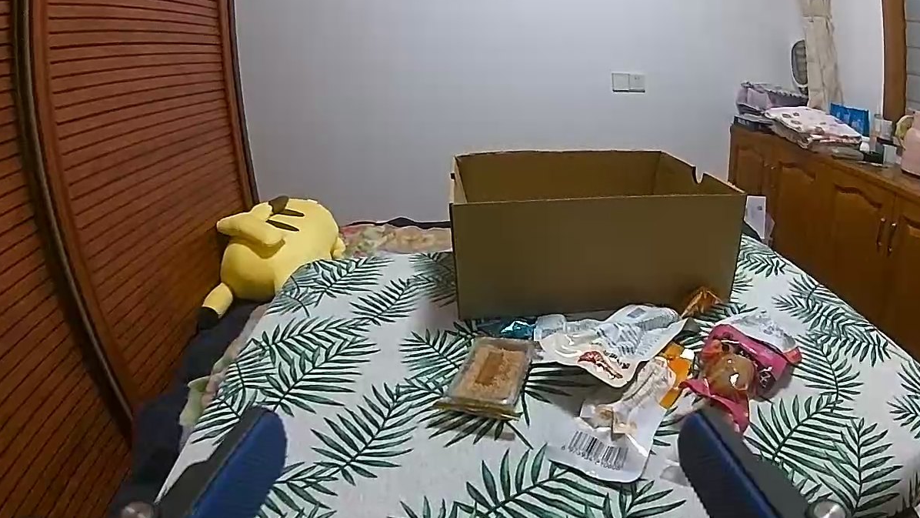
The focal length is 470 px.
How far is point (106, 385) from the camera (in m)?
0.60
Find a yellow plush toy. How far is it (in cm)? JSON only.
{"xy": [273, 248], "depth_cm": 100.3}
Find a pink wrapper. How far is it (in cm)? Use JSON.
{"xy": [745, 369], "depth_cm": 32.0}
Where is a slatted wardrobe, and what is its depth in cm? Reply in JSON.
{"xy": [102, 110], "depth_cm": 58.5}
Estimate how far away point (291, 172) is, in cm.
216.7
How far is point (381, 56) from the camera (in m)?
1.96
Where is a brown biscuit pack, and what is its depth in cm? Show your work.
Pixel: (491, 375)
Opposite edges: (462, 365), (523, 385)
Size in pixels = sqrt((523 - 462)^2 + (385 - 365)^2) = 64 px
Physical size: about 5.1 cm
Distance from the camera = focal length * physical size / size in pixels = 470 * 5.1 / 64 = 37.5 cm
